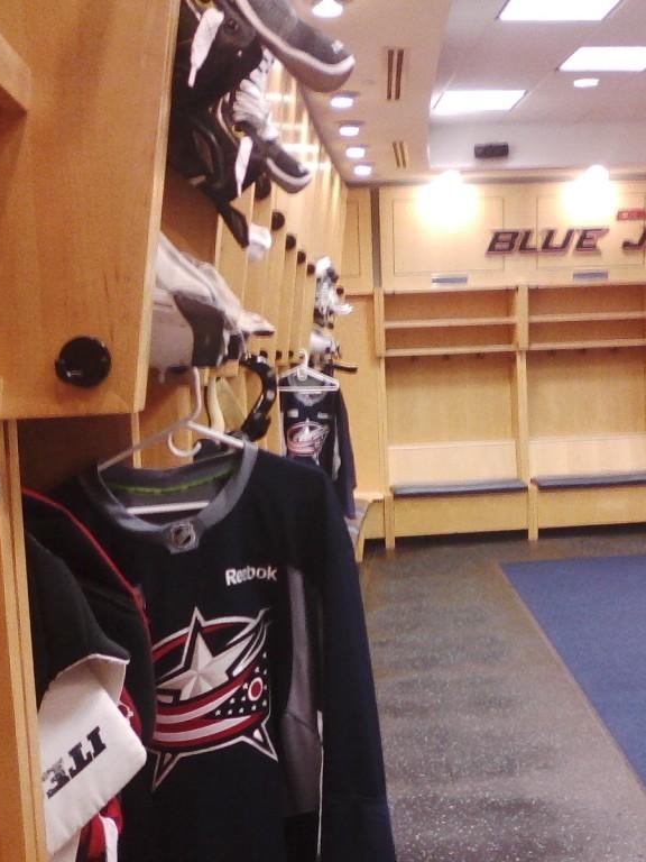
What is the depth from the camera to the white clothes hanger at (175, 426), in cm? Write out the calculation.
Edges: (98, 470), (242, 444)
Real span across the view ≈ 21.4 cm
Apparent span = √((242 - 98)² + (470 - 444)²) = 146 px
Focal length ≈ 940 px
Distance from the camera = focal length · real span / apparent span = 940 · 21.4 / 146 = 137.8 cm
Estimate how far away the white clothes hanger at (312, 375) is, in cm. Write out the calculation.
Edges: (277, 381), (339, 381)
Real span across the view ≈ 26.3 cm
Apparent span = 339 - 277 = 62 px
Distance from the camera = focal length · real span / apparent span = 940 · 26.3 / 62 = 398.7 cm
